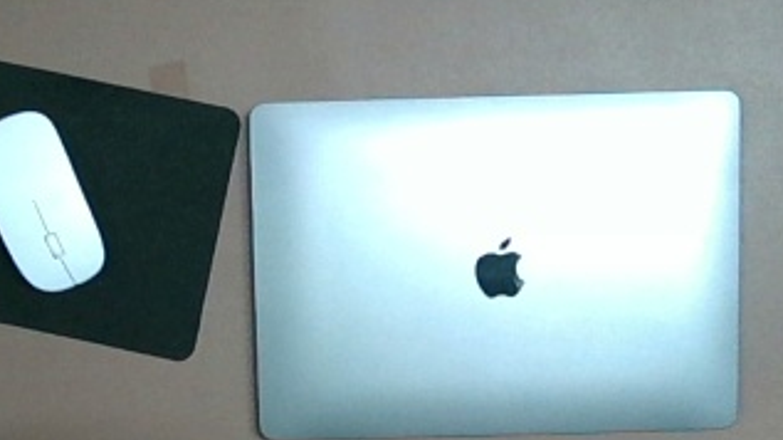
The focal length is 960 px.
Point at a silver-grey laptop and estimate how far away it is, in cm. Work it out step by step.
Location: (480, 263)
Endpoints: (255, 272), (737, 259)
Apparent size = sqrt((737 - 255)^2 + (272 - 259)^2) = 482 px
Physical size: about 30.1 cm
Depth = focal length * physical size / apparent size = 960 * 30.1 / 482 = 60.0 cm
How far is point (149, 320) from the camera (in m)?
0.611
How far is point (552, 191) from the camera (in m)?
0.593
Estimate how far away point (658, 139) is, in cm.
58.9
